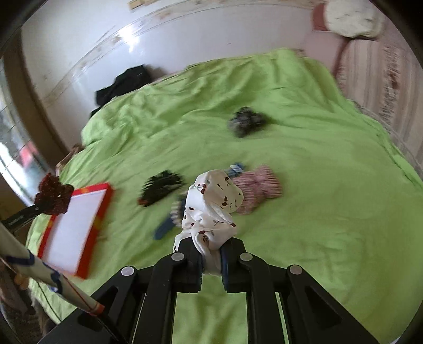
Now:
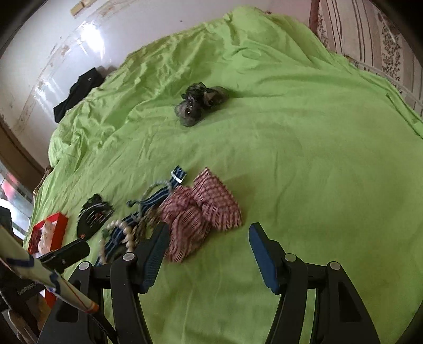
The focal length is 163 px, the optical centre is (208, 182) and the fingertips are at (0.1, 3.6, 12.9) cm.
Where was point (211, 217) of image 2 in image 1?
[267, 189]
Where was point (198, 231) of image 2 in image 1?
[258, 196]
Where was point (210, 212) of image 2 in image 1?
[266, 186]
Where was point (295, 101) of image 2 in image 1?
[314, 134]
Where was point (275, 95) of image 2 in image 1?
[300, 127]
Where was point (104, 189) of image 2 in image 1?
[165, 169]
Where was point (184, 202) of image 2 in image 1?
[252, 179]
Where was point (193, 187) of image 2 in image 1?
[255, 173]
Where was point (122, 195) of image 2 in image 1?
[190, 174]
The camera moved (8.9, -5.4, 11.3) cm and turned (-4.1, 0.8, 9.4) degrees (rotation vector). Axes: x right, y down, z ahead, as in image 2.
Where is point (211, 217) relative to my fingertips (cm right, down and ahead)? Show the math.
Match in image 1: (267, 189)
Lens distortion: too large to triangulate
Depth ≈ 14.1 cm
Right of the camera = (x - centre x) · depth / focal length = (211 - 208) · 14.1 / 163 = 0.3 cm
Down from the camera = (y - centre y) · depth / focal length = (217 - 182) · 14.1 / 163 = 3.0 cm
From the fingertips = (right, down, depth) - fingertips = (0.3, 3.0, 14.1) - (0.1, 3.6, 12.9) = (0.2, -0.6, 1.2) cm
Would closing now pinch that exact spot? maybe
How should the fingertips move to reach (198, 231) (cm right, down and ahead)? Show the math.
Match in image 1: (258, 196)
Lens distortion: too large to triangulate
Depth ≈ 14.0 cm
Right of the camera = (x - centre x) · depth / focal length = (198 - 208) · 14.0 / 163 = -0.9 cm
Down from the camera = (y - centre y) · depth / focal length = (231 - 182) · 14.0 / 163 = 4.2 cm
From the fingertips = (right, down, depth) - fingertips = (-0.9, 4.2, 14.0) - (0.1, 3.6, 12.9) = (-1.0, 0.6, 1.1) cm
Would closing now pinch that exact spot? maybe
